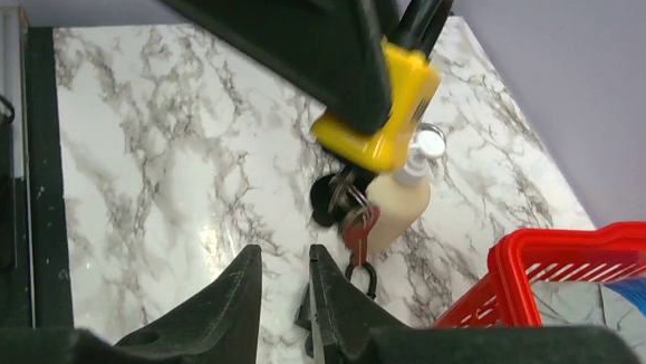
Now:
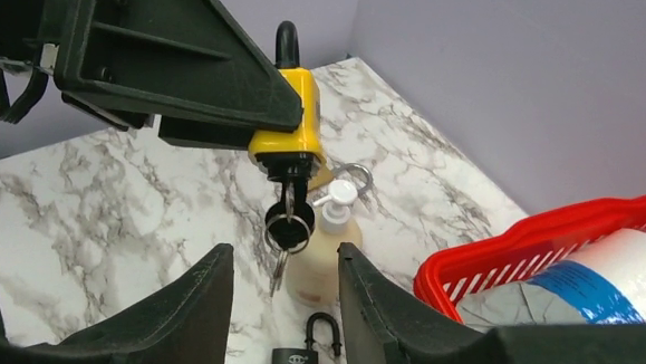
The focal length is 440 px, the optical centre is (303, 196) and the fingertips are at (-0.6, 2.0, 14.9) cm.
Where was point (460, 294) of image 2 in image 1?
[536, 277]
